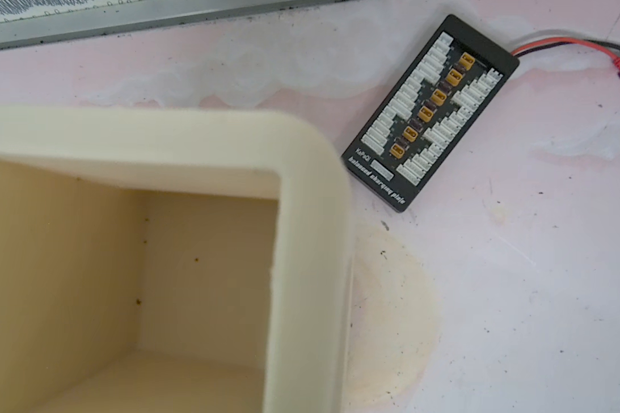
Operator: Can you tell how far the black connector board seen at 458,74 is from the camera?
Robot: The distance between the lens and the black connector board seen at 458,74 is 30 cm.
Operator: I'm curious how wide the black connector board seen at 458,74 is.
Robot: The width across the black connector board seen at 458,74 works out to 7 cm.
